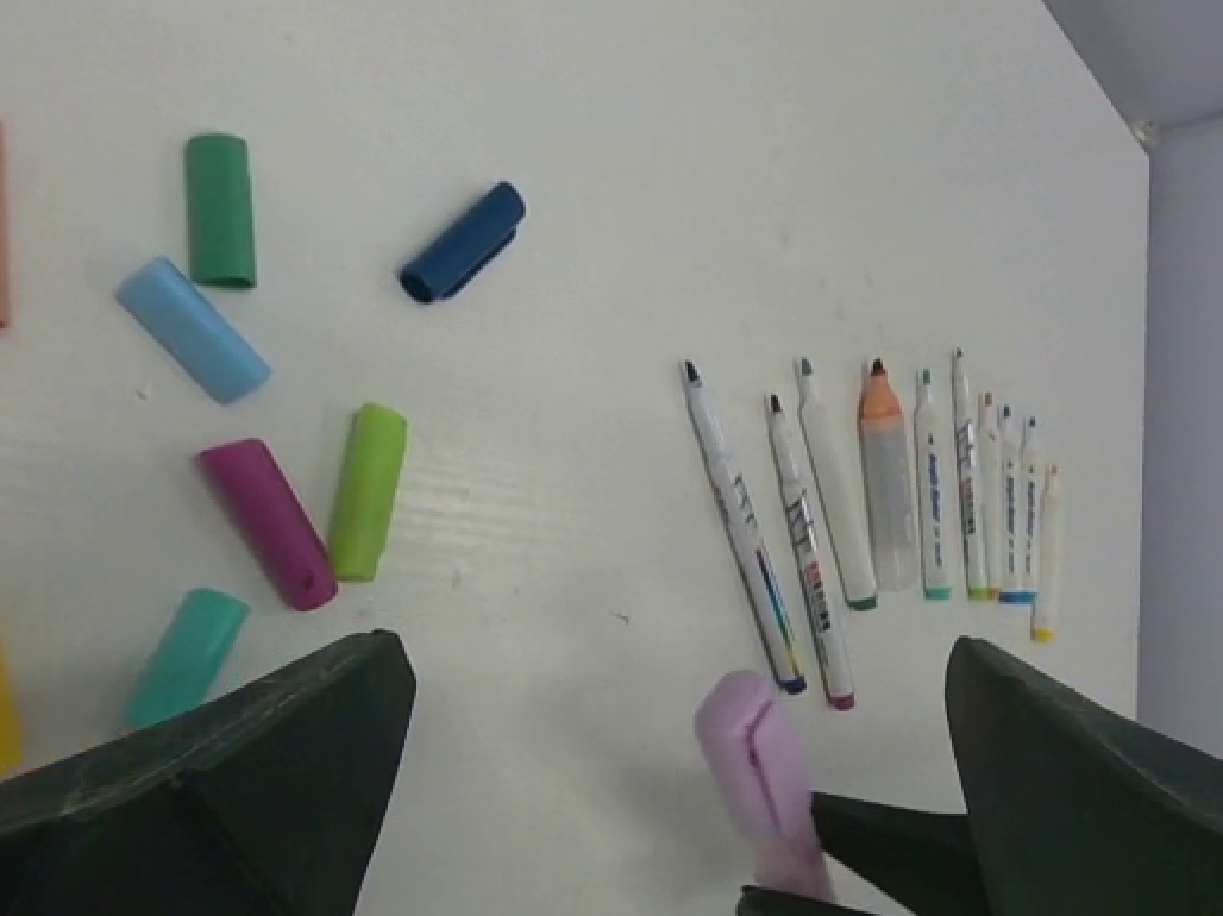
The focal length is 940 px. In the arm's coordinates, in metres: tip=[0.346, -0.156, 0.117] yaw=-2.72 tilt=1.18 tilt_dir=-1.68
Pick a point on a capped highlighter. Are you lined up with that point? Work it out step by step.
Capped highlighter: pixel (753, 767)
Spot straight below the gripper: (323, 625)
Offset right in the picture ≈ 0.067 m
Offset up in the picture ≈ -0.033 m
Picture right, in the arm's axes = (cos(yaw), sin(yaw)) = (cos(-2.72), sin(-2.72)) = (-0.912, -0.409)
Picture up, in the arm's axes = (-sin(yaw), cos(yaw)) = (0.409, -0.912)
Move = offset right * picture right + offset up * picture up = 0.067 * (-0.912, -0.409) + (-0.033) * (0.409, -0.912) = (-0.075, 0.003) m
Goal = tip + move = (0.346, -0.156) + (-0.075, 0.003) = (0.271, -0.153) m
Length of the move = sqrt((-0.075)^2 + 0.003^2) = 0.075 m
Lined up (within 0.02 m)? 0.075 >= 0.02, so no
